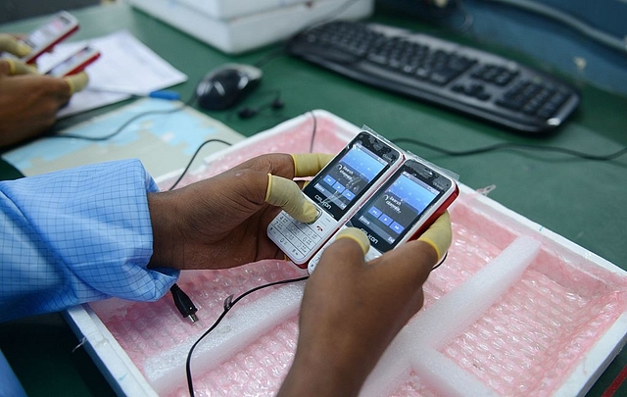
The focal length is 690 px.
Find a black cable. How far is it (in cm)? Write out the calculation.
Pixel: (194, 158)
Opposite edges: (168, 189), (221, 139)
Size in the image = √((221 - 168)² + (189 - 139)²) = 73 px
Real size ≈ 7.7 cm
Distance = focal length · real size / size in the image = 690 · 7.7 / 73 = 72.8 cm
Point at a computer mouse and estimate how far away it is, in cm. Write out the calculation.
Pixel: (227, 85)
Opposite edges: (198, 99), (260, 70)
Size in the image = √((260 - 198)² + (99 - 70)²) = 68 px
Real size ≈ 8.5 cm
Distance = focal length · real size / size in the image = 690 · 8.5 / 68 = 86.2 cm
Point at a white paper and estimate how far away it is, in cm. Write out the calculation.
Pixel: (116, 72)
Opposite edges: (43, 72), (186, 75)
Size in the image = √((186 - 43)² + (75 - 72)²) = 143 px
Real size ≈ 19.6 cm
Distance = focal length · real size / size in the image = 690 · 19.6 / 143 = 94.6 cm
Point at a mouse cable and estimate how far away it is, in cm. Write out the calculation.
Pixel: (125, 124)
Opposite edges: (45, 137), (194, 100)
Size in the image = √((194 - 45)² + (137 - 100)²) = 154 px
Real size ≈ 19.0 cm
Distance = focal length · real size / size in the image = 690 · 19.0 / 154 = 85.1 cm
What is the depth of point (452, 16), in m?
1.031
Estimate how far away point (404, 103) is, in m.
0.871
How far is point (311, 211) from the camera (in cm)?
61.3
